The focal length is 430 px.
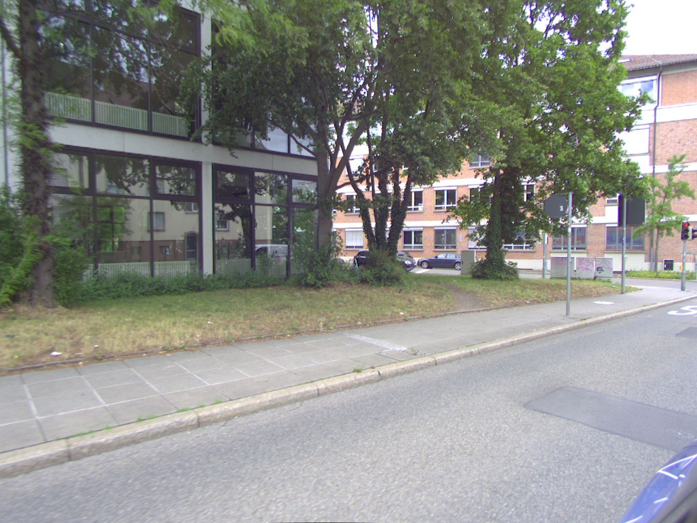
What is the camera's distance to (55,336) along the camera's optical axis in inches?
217

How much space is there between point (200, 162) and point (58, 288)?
602 centimetres

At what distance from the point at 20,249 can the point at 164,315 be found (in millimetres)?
2483

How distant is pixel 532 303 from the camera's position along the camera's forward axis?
41.6 ft

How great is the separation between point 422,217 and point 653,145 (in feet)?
61.2

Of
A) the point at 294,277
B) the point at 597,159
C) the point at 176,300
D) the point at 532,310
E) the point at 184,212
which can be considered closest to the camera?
the point at 176,300

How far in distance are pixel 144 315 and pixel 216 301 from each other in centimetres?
214

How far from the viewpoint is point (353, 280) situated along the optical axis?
1337 centimetres

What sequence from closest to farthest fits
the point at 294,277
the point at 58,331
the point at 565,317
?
the point at 58,331 → the point at 565,317 → the point at 294,277

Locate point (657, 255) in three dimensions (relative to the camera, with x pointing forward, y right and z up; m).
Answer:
(34.66, 23.72, 0.45)

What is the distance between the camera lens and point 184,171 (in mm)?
13598

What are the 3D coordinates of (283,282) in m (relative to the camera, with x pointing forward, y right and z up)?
(13.16, -1.99, -0.62)

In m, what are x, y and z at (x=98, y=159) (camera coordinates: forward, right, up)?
(11.36, -6.81, 2.66)

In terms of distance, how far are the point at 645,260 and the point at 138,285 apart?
123 feet

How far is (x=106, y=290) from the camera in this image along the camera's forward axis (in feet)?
33.0

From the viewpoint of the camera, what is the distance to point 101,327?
6094 mm

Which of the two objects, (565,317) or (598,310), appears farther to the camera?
(598,310)

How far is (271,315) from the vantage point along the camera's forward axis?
25.6 feet

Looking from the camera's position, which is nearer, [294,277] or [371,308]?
[371,308]

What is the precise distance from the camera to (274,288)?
11716mm

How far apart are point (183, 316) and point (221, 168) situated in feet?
21.3

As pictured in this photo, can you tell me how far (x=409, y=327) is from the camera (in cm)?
824
